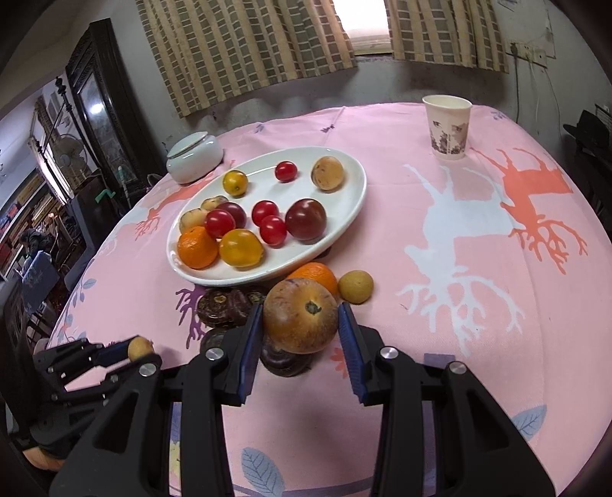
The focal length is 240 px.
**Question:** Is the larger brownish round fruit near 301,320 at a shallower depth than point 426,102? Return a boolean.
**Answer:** true

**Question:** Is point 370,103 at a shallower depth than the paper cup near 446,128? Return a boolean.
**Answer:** false

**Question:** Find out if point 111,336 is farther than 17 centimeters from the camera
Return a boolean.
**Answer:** true

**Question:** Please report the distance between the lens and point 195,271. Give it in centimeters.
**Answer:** 23.6 centimeters

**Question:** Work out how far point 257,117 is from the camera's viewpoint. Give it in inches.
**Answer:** 40.0 inches

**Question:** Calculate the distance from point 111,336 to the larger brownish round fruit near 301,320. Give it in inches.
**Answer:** 11.5 inches

